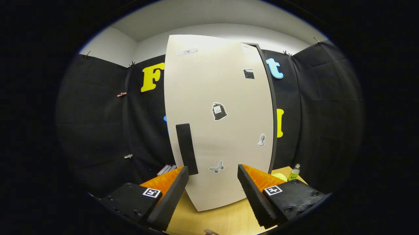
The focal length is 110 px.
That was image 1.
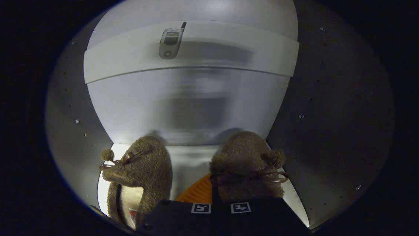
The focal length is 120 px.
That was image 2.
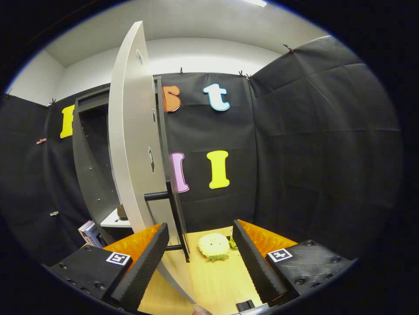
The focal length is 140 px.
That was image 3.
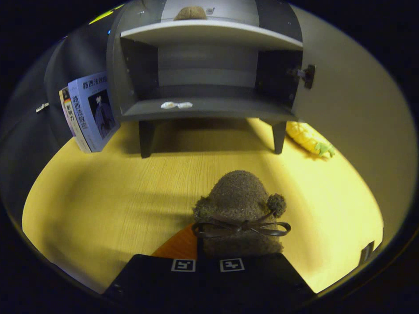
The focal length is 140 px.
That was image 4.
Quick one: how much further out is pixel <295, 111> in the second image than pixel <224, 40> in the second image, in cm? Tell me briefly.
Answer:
Roughly 2.7 centimeters.
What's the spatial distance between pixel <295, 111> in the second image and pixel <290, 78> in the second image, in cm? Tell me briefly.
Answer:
It comes to 5.9 centimeters.
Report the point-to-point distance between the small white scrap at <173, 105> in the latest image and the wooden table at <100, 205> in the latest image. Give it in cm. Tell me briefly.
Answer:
I'd say 26.9 centimeters.
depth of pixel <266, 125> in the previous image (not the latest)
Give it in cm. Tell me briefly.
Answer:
About 104.6 centimeters.
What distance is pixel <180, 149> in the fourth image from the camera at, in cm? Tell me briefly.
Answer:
33.5 centimeters from the camera.
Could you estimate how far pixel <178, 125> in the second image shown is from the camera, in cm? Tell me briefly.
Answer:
The depth is 19.4 centimeters.
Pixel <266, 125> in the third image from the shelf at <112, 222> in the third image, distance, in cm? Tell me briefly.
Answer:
~120.8 centimeters
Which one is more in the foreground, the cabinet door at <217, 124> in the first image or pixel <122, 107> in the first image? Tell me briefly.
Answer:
The cabinet door at <217, 124> in the first image is closest.
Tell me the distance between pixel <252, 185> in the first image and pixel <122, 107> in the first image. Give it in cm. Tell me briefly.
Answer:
It's about 120.3 centimeters.
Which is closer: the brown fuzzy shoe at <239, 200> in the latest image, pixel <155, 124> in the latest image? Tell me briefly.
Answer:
Closer: the brown fuzzy shoe at <239, 200> in the latest image
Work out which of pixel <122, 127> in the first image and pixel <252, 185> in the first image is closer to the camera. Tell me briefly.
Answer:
Pixel <252, 185> in the first image is closer to the camera.
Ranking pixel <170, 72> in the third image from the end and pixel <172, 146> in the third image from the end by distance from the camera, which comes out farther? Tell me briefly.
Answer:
I'd go with pixel <172, 146> in the third image from the end.
